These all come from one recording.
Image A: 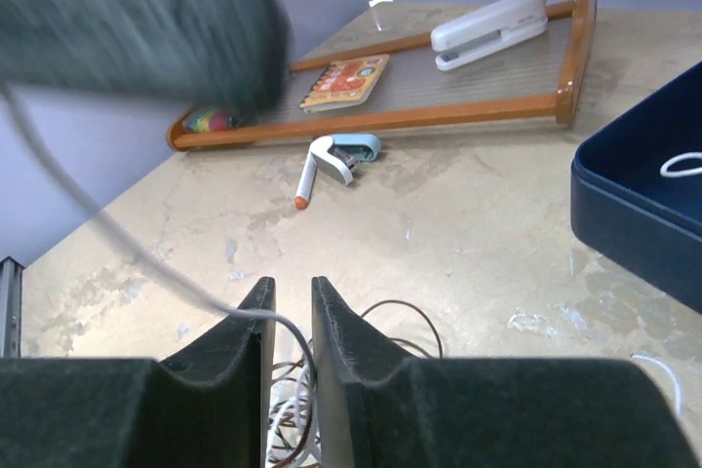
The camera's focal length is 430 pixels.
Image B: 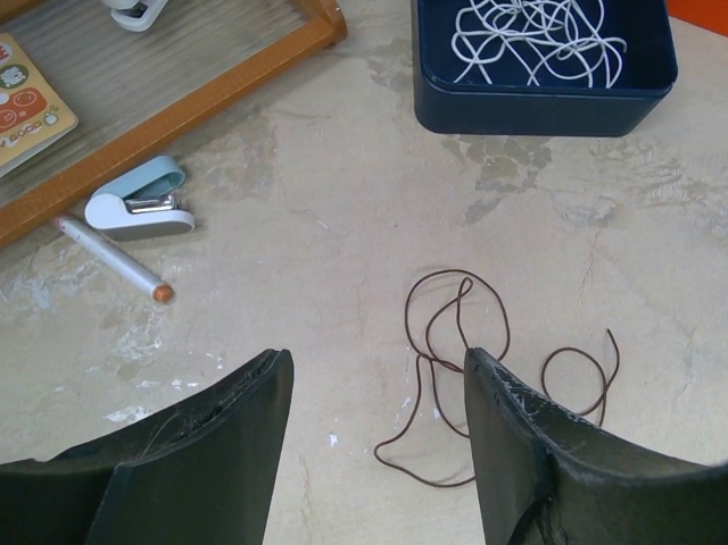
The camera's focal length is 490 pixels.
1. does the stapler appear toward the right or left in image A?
Right
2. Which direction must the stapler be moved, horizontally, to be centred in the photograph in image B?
Right
